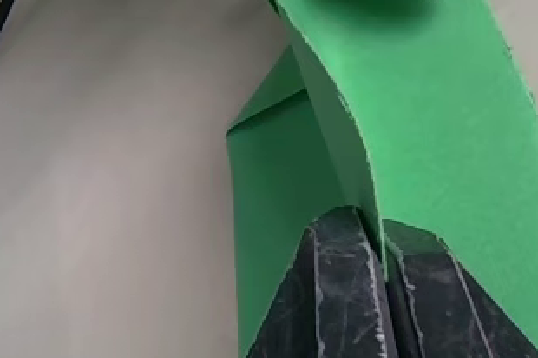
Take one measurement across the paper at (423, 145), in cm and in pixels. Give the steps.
Real size: about 7.3 cm
Endpoints: (236, 226), (532, 98)
Size in pixels = sqrt((532 - 236)^2 + (226 - 98)^2) = 322 px
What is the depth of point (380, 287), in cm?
7.3
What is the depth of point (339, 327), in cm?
6.6
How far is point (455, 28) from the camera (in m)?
0.149
